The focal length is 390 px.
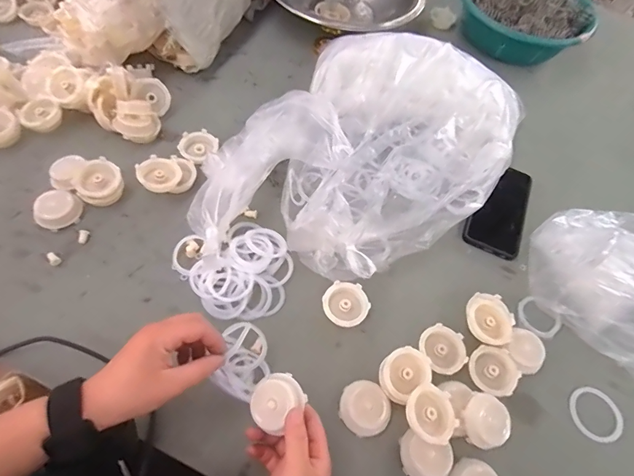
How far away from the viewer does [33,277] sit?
0.46 m

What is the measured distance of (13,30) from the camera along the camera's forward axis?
668 millimetres

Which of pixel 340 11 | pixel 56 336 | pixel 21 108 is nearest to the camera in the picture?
pixel 56 336

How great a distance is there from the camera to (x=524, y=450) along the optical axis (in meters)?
0.43

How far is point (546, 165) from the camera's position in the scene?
678 millimetres

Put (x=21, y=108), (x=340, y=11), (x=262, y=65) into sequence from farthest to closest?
1. (x=340, y=11)
2. (x=262, y=65)
3. (x=21, y=108)

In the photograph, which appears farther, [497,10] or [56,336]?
[497,10]

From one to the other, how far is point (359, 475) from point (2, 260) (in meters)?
0.48

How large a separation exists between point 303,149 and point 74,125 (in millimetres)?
352

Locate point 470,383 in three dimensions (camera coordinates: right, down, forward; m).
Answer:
(0.172, 0.162, 0.436)

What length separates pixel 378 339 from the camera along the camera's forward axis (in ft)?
1.54

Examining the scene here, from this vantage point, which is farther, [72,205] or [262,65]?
[262,65]

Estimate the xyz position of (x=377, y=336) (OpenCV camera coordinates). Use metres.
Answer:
(0.073, 0.118, 0.470)

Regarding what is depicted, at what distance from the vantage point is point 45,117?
1.780 ft

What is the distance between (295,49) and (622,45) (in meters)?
0.69

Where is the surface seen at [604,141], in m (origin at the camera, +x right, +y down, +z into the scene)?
(0.528, -0.178, 0.718)

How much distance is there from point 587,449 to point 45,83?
0.82m

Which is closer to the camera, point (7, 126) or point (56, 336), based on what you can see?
point (56, 336)

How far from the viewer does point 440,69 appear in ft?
1.85

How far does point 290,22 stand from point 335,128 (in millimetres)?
392

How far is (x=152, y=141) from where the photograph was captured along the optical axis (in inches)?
22.67

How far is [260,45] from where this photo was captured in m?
0.72

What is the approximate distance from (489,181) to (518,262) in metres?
0.12
